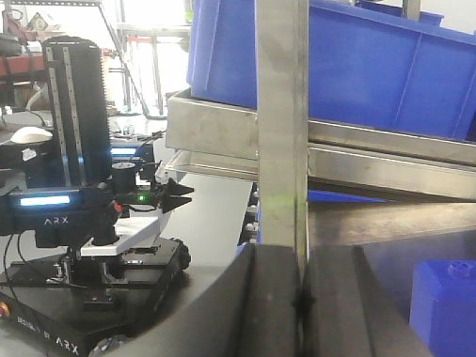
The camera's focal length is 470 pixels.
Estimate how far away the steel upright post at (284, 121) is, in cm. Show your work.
Actual size ≈ 6.1 cm
Edges: (257, 121), (307, 121)
Size in the image = 307 - 257 = 50 px
Distance from the camera = focal length × actual size / size in the image = 470 × 6.1 / 50 = 57.3 cm
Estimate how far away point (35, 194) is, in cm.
118.9
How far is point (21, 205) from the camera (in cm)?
119.4
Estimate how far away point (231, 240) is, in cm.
217.5
